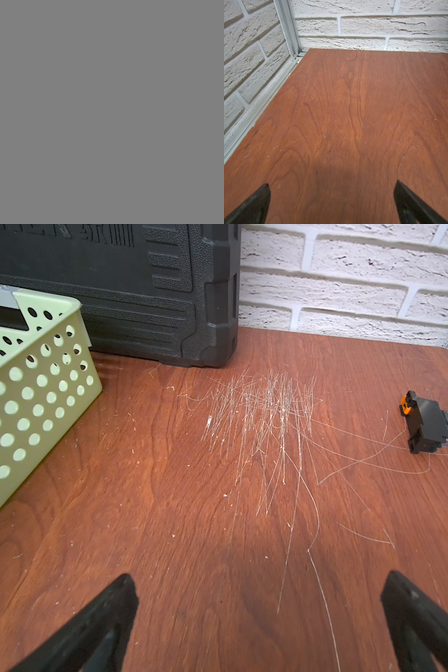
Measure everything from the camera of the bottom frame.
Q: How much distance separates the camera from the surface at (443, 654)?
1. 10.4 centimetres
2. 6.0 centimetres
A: 2.
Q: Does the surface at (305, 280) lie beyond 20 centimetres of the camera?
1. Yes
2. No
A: 1.
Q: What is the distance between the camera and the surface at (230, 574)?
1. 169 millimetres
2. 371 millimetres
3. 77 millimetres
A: 1.
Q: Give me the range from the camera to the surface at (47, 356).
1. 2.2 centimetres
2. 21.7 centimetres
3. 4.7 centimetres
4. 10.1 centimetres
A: 2.
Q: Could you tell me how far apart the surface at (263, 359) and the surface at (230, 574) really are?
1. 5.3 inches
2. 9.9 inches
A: 2.
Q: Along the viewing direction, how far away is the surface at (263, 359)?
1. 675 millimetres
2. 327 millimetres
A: 2.
